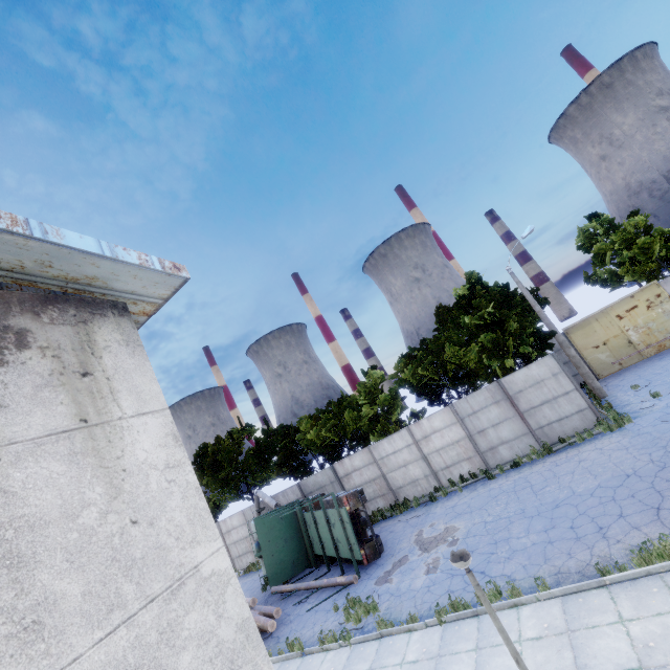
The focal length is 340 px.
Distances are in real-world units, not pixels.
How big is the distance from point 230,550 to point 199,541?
27.2 meters

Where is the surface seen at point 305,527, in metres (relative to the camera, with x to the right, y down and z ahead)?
(-1.57, 10.12, 17.66)

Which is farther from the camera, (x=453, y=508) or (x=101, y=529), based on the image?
(x=453, y=508)

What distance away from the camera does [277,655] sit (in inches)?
452

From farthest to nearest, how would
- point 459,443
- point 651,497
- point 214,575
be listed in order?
point 459,443 → point 651,497 → point 214,575

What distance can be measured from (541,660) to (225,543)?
79.9ft

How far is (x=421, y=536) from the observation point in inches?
561

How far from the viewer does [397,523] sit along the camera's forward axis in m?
17.0

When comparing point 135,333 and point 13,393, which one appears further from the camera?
point 135,333

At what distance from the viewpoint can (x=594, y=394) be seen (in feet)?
63.1

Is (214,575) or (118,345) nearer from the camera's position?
(214,575)

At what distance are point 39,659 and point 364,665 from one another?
1014 cm

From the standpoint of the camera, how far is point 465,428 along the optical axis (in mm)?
17688

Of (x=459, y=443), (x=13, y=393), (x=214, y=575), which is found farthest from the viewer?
(x=459, y=443)

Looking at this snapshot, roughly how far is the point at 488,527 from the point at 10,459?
45.8 ft

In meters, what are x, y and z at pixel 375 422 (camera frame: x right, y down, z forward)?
(2.46, 5.33, 20.42)

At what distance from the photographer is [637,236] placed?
1076 inches

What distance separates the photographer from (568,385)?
15.7 meters

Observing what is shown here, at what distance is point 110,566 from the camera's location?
233cm

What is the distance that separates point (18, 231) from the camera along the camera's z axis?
2488 millimetres

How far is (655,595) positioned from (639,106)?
104415 millimetres

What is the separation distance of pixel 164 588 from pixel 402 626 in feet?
31.8

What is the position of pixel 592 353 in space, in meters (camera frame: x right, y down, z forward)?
(17.09, 1.22, 22.28)
